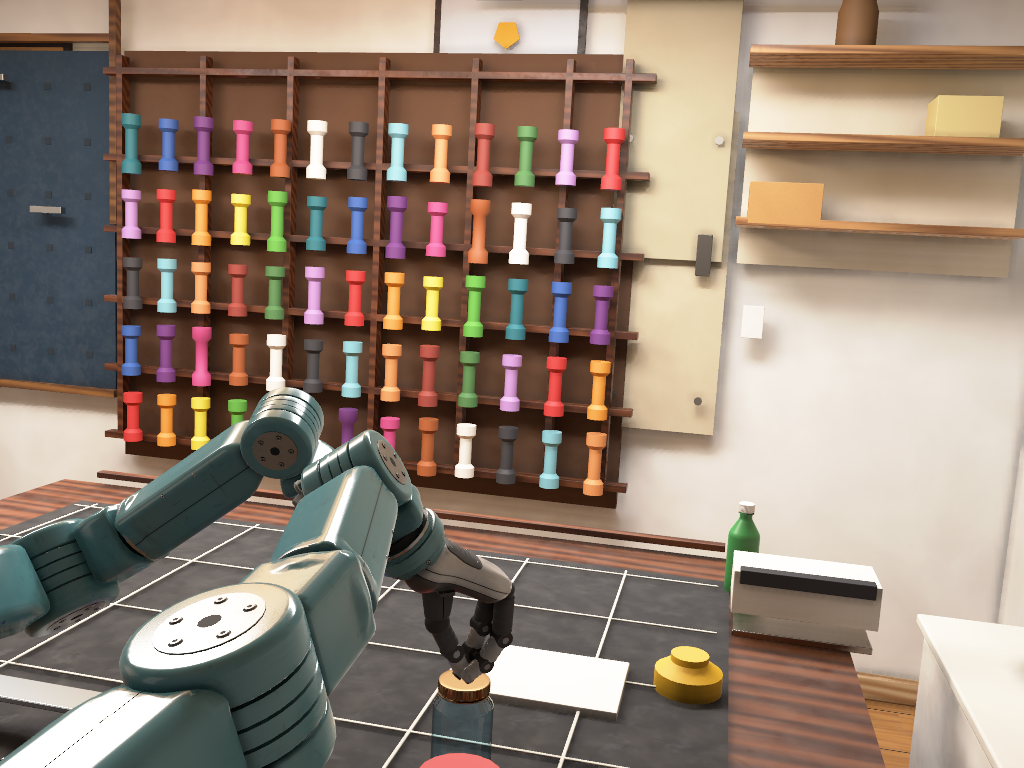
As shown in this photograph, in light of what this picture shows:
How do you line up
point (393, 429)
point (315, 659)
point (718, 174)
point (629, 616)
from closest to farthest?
point (315, 659), point (629, 616), point (718, 174), point (393, 429)

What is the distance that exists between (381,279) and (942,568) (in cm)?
221.5

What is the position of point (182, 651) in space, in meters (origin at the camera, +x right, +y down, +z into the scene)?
(-0.158, 0.128, 0.450)

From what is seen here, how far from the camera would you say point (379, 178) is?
3.36 m

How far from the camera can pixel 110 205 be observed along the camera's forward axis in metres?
3.68

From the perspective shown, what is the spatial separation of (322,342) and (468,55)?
3.778ft

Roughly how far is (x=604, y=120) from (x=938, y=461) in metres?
1.63

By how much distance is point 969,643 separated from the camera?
1.67 m

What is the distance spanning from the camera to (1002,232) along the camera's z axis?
2.79m

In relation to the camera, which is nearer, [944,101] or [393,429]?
[944,101]

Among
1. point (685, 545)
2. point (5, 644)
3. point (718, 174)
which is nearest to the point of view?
point (5, 644)

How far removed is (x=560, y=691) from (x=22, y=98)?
3.51 metres

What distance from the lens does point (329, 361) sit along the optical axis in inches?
140.52

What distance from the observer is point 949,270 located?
305.2cm

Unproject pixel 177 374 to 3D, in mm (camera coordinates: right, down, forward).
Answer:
(-1295, -37, 3638)

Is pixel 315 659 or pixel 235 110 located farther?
pixel 235 110

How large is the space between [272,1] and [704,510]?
8.113 ft

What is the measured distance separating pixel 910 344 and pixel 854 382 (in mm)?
218

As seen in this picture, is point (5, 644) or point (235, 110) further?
point (235, 110)

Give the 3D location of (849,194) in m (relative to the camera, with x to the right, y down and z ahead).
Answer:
(1.111, -0.624, 3.092)

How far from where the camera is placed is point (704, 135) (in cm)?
314.7

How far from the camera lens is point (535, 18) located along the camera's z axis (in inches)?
129.30

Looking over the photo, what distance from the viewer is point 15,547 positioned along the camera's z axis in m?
0.87
